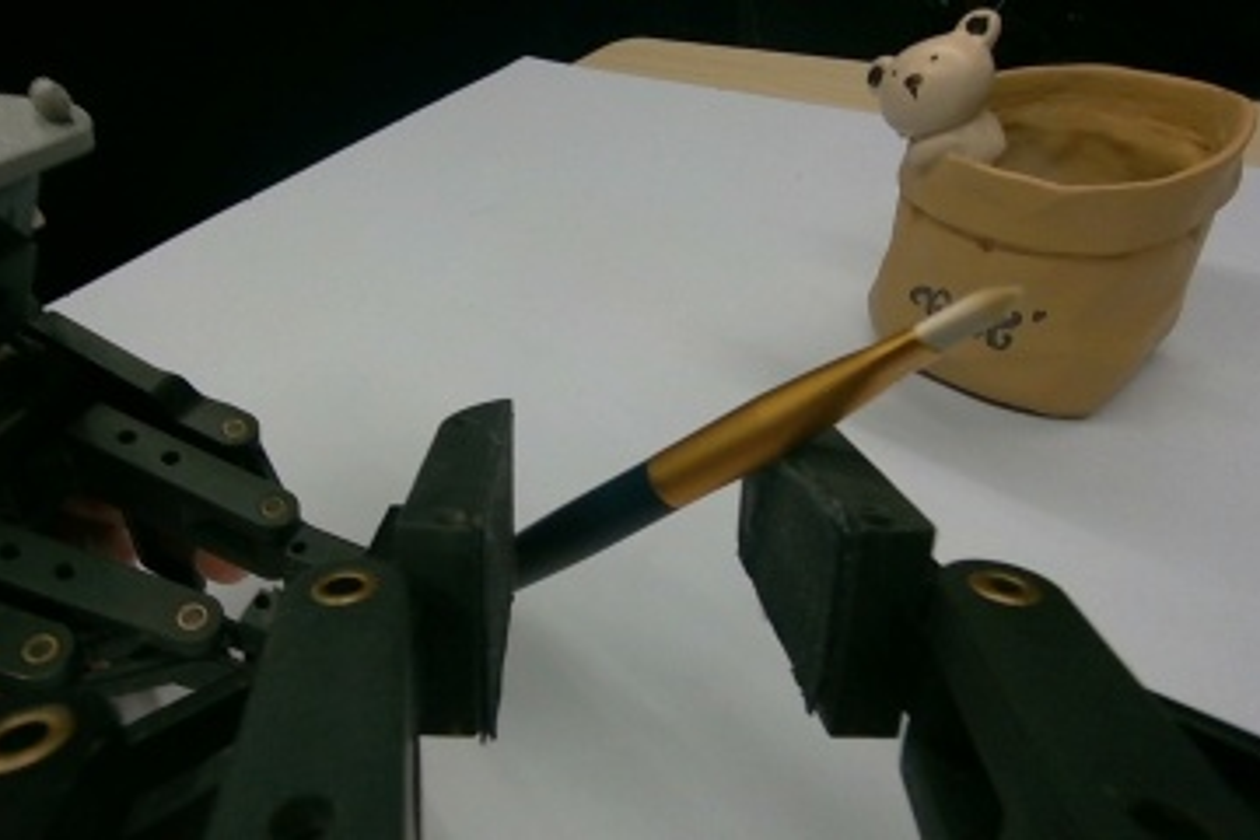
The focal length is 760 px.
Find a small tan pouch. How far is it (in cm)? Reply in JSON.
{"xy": [1076, 222], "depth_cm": 18.3}
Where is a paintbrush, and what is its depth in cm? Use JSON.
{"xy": [792, 411], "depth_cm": 8.6}
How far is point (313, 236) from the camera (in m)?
0.44
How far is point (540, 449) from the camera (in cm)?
27.0
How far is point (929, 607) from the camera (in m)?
0.07
